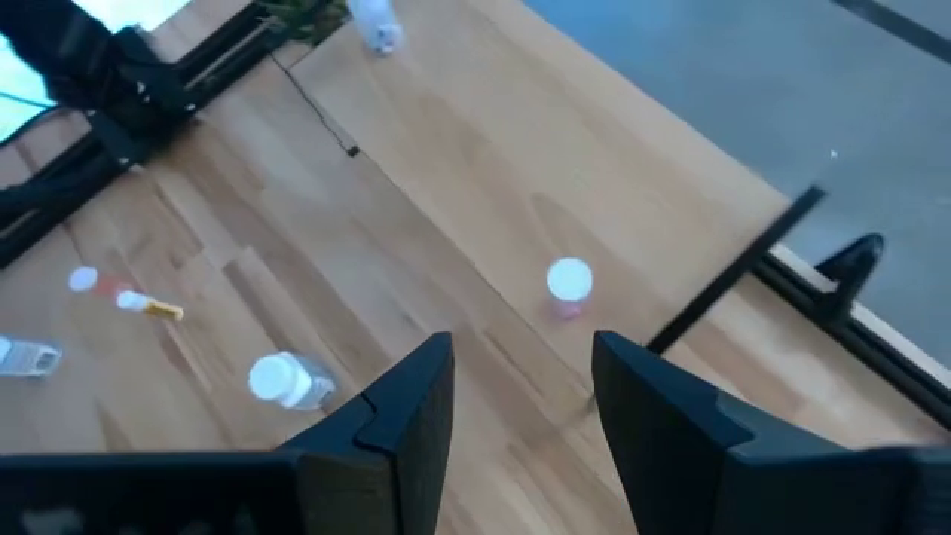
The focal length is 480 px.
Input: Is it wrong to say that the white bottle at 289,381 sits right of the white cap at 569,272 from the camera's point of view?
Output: yes
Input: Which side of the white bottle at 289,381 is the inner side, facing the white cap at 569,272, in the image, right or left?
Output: right
